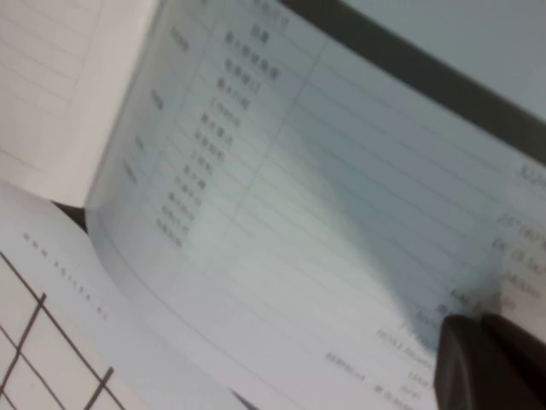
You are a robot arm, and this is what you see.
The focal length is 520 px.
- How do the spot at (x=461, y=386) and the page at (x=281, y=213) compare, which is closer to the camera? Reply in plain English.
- Pretty sure it's the spot at (x=461, y=386).
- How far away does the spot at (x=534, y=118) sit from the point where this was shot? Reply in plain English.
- Approximately 100 millimetres.
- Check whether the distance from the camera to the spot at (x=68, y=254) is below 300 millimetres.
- yes
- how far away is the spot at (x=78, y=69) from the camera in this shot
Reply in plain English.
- I'd estimate 175 millimetres.
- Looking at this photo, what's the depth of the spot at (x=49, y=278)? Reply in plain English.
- 222 millimetres.
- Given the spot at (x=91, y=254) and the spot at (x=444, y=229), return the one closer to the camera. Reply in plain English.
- The spot at (x=444, y=229), it seems.
